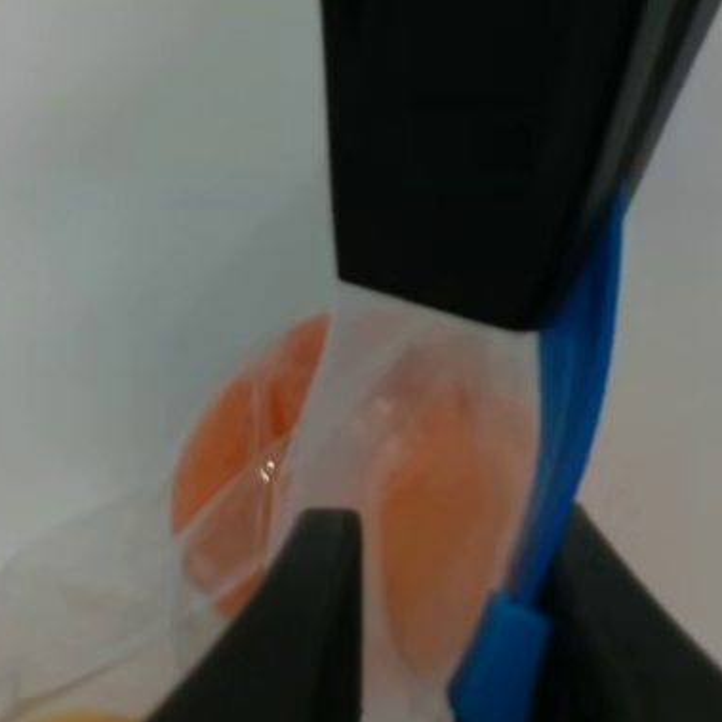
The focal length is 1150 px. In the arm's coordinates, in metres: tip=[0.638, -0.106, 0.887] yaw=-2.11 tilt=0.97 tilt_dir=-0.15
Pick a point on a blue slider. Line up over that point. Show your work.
Blue slider: pixel (498, 658)
Where the gripper would land: (703, 703)
Gap right in the picture: about 0.011 m (as if seen from straight overhead; perspective puts the point's pixel left of the landing spot)
Gap up in the picture: about -0.010 m (as if seen from straight overhead; perspective puts the point's pixel above the landing spot)
Picture right, in the arm's axes = (cos(yaw), sin(yaw)) = (cos(-2.11), sin(-2.11)) = (-0.513, -0.858)
Picture up, in the arm's axes = (-sin(yaw), cos(yaw)) = (0.858, -0.513)
Move = gap right * picture right + gap up * picture up = 0.011 * (-0.513, -0.858) + (-0.010) * (0.858, -0.513) = (-0.014, -0.004) m
Goal = tip + move = (0.638, -0.106) + (-0.014, -0.004) = (0.624, -0.110) m
Distance to move = sqrt((-0.014)^2 + (-0.004)^2) = 0.015 m
Lined up already (within 0.02 m)? 0.015 < 0.02, so yes
